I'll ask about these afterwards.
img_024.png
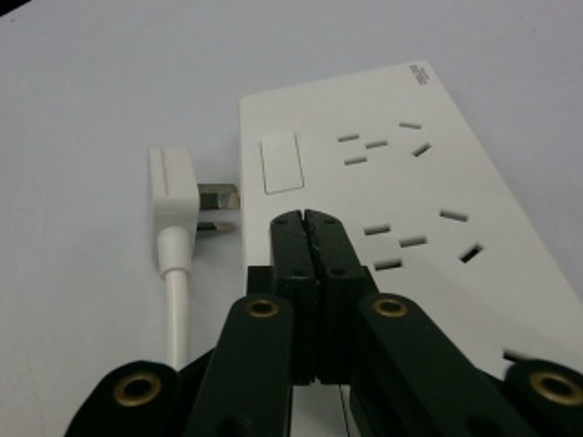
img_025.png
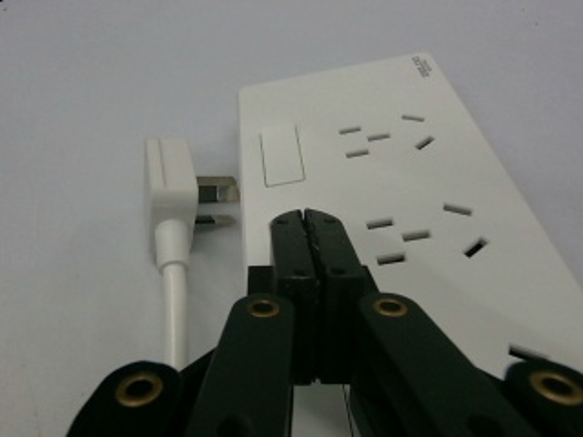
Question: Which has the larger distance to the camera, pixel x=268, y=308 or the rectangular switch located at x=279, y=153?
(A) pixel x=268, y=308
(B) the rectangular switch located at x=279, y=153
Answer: (B)

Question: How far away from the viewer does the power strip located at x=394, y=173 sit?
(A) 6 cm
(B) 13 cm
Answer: (B)

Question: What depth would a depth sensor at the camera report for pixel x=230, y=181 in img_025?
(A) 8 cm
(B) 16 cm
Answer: (B)

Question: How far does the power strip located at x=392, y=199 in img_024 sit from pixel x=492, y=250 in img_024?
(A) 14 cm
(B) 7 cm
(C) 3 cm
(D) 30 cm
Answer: (C)

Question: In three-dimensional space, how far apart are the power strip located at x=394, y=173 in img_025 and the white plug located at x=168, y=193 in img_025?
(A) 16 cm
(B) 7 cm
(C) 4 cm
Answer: (B)

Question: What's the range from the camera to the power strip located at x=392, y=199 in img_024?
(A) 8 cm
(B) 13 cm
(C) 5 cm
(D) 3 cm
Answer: (B)

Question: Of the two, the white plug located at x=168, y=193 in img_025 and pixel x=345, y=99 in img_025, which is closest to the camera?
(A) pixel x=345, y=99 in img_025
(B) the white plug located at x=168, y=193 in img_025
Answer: (B)

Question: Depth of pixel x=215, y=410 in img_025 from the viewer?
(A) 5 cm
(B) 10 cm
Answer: (A)

